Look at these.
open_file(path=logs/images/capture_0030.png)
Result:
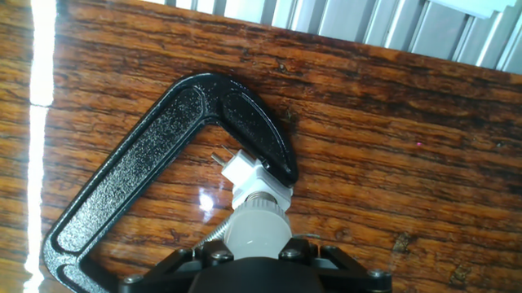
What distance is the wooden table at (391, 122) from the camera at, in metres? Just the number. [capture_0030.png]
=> 0.333
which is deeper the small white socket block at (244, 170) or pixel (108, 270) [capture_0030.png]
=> pixel (108, 270)
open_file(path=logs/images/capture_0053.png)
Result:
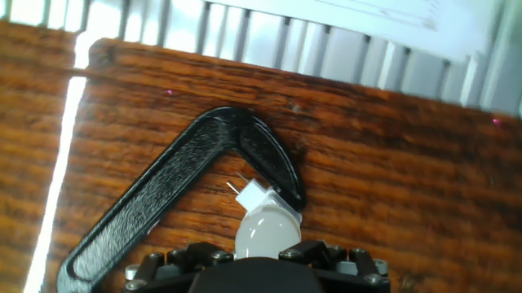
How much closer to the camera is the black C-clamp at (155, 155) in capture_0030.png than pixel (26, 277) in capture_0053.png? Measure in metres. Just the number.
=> 0.069
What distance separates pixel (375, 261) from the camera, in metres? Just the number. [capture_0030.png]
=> 0.389
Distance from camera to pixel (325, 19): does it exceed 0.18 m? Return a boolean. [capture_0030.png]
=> true
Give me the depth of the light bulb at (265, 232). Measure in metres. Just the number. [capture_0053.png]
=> 0.274
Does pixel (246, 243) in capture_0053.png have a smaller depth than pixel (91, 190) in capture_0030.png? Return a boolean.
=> true
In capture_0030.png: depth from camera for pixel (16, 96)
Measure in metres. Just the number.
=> 0.337
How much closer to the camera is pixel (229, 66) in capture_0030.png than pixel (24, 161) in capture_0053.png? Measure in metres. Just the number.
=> 0.073
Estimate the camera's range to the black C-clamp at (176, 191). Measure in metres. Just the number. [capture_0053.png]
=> 0.374
